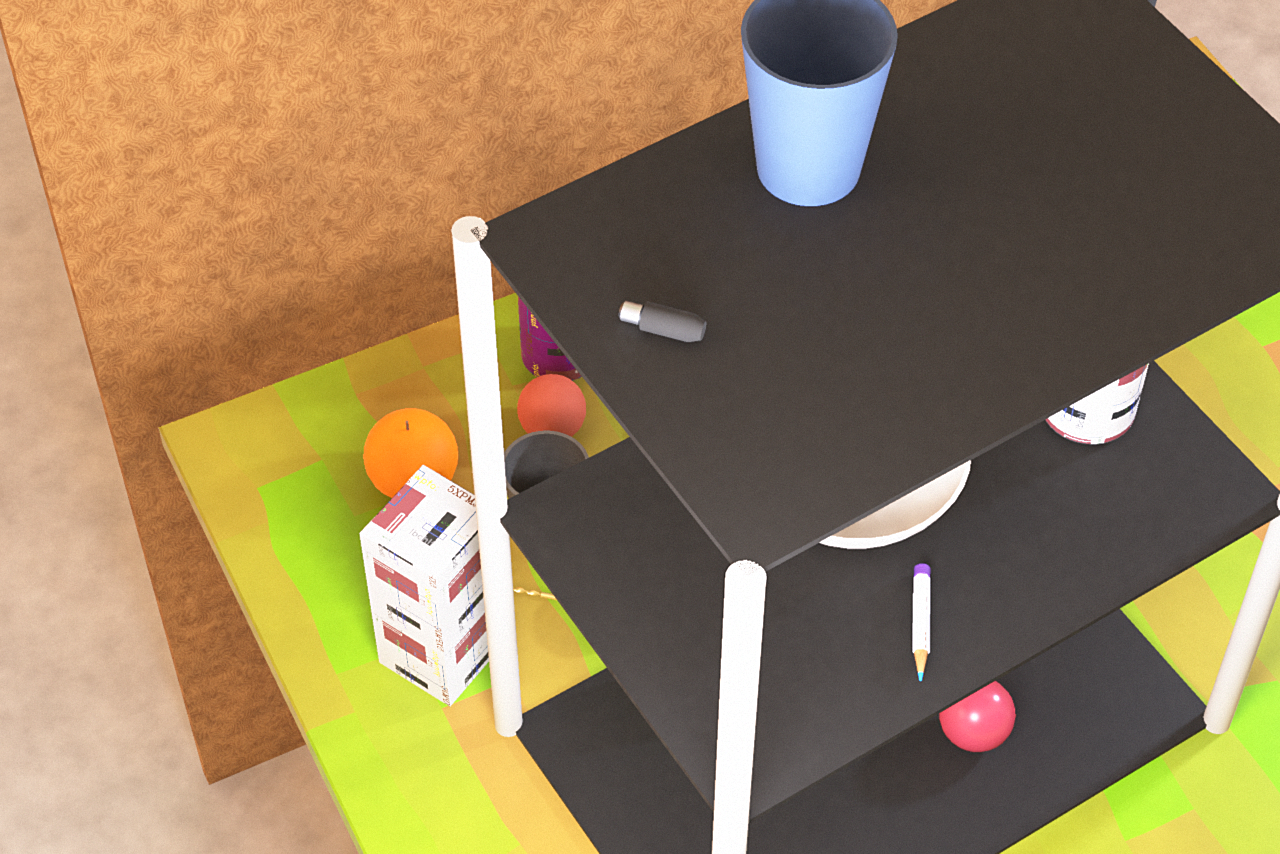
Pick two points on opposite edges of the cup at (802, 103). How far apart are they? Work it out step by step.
True span ≈ 7.4 cm
Endpoints: (749, 103), (879, 103)
Span in pixels = 879 - 749 = 130 px
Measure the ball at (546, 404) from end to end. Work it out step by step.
True span ≈ 5.5 cm
Endpoints: (518, 402), (585, 407)
Span in pixels = √((585 - 518)² + (407 - 402)²) = 67 px
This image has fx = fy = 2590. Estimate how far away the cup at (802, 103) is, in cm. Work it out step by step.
Depth = focal length × true span / span in pixels = 2590 × 7.4 / 130 = 147.4 cm
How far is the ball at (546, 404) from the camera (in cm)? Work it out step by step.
Depth = focal length × true span / span in pixels = 2590 × 5.5 / 67 = 212.6 cm
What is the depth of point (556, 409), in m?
2.104
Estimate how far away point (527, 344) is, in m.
2.156
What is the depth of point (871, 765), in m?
1.959
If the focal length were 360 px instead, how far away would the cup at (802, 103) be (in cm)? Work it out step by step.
Depth = focal length × true span / span in pixels = 360 × 7.4 / 130 = 20.5 cm
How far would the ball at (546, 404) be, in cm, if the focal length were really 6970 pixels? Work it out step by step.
Depth = focal length × true span / span in pixels = 6970 × 5.5 / 67 = 572.2 cm
